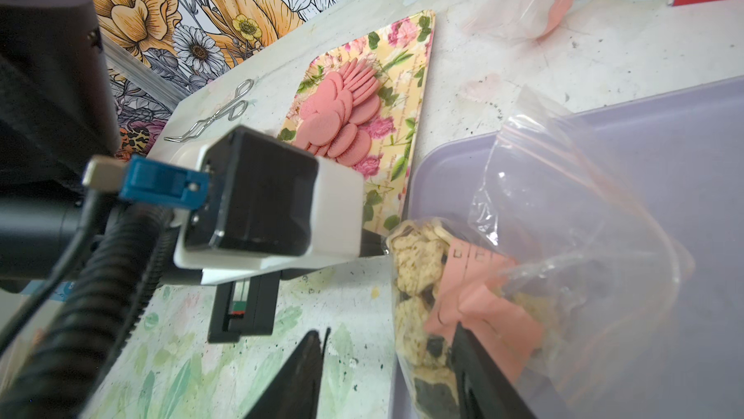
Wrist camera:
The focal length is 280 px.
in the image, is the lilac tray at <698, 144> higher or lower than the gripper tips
The lilac tray at <698, 144> is higher in the image.
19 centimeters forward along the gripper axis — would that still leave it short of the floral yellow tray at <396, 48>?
yes
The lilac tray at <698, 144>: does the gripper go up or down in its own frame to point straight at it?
Go up.
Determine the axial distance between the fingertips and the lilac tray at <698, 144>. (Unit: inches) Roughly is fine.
4 inches in the pointing direction.
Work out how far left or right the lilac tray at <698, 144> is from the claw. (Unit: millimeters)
It's 177 millimeters right.
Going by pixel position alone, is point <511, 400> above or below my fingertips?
In the shot, point <511, 400> is below the fingertips.
